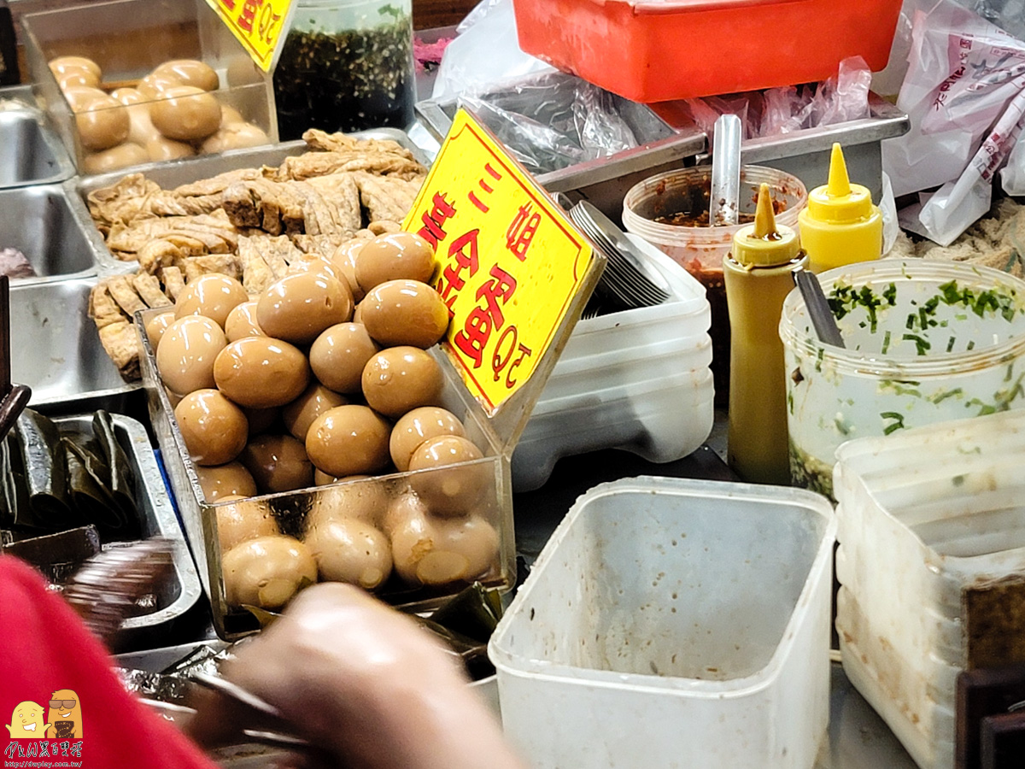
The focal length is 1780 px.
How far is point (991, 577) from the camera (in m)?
0.84
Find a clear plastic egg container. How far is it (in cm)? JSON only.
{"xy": [360, 503], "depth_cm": 99.6}
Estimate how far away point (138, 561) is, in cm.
99.0
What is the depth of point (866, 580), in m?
0.92
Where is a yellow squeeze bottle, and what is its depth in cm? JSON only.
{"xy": [759, 344], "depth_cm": 107.7}
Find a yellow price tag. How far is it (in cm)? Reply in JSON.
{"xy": [495, 260], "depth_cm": 108.3}
